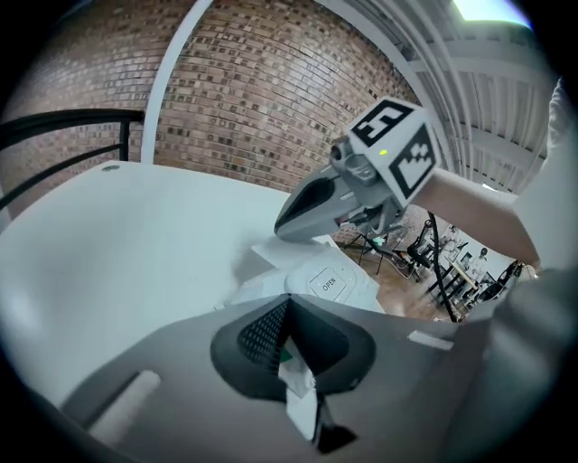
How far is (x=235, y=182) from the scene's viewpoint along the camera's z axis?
1.498 feet

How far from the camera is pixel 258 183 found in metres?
1.141

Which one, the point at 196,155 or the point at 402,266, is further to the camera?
the point at 402,266

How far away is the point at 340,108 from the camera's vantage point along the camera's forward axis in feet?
3.005

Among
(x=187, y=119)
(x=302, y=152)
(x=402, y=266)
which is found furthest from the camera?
(x=402, y=266)

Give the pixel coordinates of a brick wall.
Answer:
(253, 100)

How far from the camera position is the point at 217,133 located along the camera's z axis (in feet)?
2.673

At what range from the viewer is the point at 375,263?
201.6 cm

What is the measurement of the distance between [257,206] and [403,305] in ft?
7.627

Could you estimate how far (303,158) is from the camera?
1.119 meters

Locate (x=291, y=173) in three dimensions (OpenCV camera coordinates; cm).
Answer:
(1.7, -49.7, 116.8)

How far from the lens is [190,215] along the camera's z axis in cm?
23.9

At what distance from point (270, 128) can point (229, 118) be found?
314mm

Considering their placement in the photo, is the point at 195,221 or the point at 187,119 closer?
the point at 195,221

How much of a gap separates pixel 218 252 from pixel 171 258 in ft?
0.233

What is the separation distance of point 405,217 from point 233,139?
3.046 metres

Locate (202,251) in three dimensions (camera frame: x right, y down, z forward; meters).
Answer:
(-0.135, 0.036, 0.191)

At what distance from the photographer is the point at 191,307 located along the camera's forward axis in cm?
12.3
